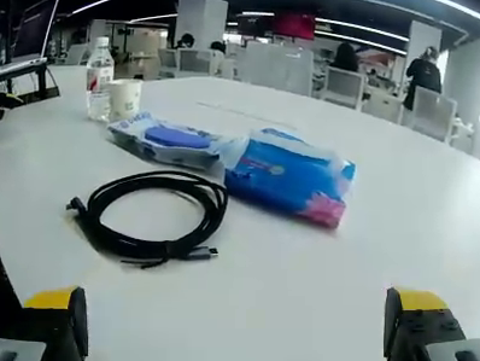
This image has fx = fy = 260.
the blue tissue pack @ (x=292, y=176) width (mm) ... 83
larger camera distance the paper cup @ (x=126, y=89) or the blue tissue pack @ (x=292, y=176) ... paper cup
